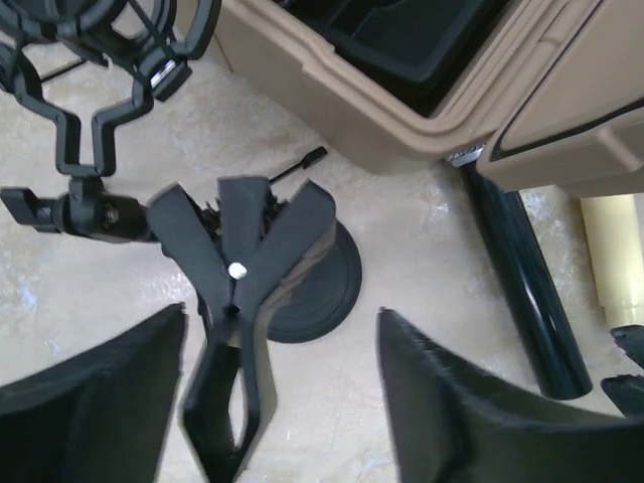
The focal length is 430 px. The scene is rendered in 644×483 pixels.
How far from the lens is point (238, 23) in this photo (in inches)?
7.25

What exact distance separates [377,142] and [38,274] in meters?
0.292

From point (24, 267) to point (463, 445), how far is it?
0.381 metres

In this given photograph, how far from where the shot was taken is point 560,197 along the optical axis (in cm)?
35.1

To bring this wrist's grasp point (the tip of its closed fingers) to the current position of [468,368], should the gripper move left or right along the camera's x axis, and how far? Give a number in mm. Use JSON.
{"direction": "right", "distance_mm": 45}

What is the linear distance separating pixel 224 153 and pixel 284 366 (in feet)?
0.584

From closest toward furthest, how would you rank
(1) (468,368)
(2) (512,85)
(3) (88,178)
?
1. (1) (468,368)
2. (3) (88,178)
3. (2) (512,85)

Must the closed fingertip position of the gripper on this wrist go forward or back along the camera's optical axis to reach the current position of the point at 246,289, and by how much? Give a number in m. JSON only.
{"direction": "back", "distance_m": 0.040}

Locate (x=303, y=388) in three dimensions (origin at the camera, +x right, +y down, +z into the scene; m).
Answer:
(-0.015, 0.117, 0.341)

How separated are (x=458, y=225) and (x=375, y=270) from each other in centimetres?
7.5

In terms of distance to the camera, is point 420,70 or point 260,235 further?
point 420,70

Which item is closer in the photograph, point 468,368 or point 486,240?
point 468,368

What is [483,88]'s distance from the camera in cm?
17.3

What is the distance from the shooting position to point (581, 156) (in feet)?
0.360

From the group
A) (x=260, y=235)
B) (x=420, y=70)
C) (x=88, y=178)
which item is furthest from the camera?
(x=420, y=70)

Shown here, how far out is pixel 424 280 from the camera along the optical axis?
347 millimetres

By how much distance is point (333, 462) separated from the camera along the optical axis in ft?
1.112

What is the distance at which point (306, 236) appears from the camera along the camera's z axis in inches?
4.47

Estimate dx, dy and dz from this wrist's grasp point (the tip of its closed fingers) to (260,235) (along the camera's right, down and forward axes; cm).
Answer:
(-0.3, -2.7, -3.4)

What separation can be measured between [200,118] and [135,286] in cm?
14.7

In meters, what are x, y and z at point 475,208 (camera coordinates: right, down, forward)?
(0.114, -0.024, 0.326)

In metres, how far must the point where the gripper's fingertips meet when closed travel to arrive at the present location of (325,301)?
0.186

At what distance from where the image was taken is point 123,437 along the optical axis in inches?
3.60

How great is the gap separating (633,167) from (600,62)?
0.073 m

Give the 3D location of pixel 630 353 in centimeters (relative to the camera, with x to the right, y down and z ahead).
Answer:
(13.6, 5.0, 19.4)

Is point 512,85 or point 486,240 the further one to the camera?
point 486,240

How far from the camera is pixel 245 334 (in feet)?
0.338
